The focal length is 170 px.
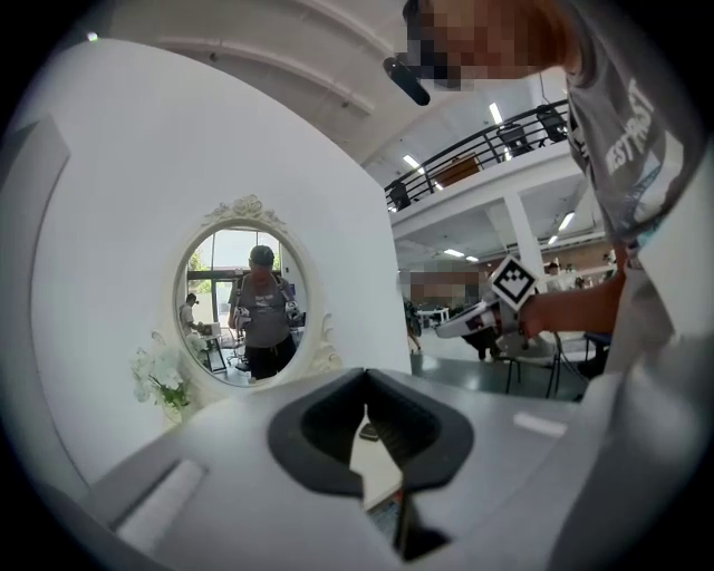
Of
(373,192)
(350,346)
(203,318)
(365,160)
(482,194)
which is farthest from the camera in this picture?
(365,160)

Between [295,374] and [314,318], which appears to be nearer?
[295,374]

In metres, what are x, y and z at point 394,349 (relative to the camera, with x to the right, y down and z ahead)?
(0.220, 0.404, 1.017)

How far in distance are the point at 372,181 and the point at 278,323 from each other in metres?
1.226

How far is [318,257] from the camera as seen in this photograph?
0.743m

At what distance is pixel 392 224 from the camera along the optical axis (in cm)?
363.4

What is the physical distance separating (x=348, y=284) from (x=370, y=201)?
684mm

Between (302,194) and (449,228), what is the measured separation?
11.638ft

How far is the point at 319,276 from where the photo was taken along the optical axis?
2.398 feet

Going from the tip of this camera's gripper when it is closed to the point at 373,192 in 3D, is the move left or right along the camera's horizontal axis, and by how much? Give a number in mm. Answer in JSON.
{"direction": "right", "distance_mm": 95}

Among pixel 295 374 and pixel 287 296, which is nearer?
pixel 295 374

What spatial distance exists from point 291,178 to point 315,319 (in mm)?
673

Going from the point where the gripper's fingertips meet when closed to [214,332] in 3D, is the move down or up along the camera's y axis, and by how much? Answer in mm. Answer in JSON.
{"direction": "down", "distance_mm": 104}

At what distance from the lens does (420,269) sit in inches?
211.05

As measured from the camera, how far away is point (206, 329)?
1.429 ft

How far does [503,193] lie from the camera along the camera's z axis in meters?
1.845

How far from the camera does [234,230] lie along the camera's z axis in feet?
1.736

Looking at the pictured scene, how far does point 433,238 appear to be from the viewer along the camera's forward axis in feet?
13.111

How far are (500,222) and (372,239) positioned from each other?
3.789 meters

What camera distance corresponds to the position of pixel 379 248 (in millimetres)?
1094

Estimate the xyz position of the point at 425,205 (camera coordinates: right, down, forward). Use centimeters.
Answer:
(125.8, -154.1, 291.3)

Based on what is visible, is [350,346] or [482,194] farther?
[482,194]

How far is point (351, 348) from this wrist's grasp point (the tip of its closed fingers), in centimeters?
72.0

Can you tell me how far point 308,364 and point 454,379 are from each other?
91.64 inches

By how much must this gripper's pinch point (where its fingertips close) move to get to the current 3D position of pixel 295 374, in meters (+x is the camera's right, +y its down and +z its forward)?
(-0.251, 0.278, 0.458)

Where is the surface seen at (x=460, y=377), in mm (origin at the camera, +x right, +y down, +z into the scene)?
(1445, 1317, 2035)

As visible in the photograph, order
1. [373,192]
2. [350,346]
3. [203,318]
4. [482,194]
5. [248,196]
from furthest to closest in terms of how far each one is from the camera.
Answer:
[482,194] → [373,192] → [350,346] → [248,196] → [203,318]
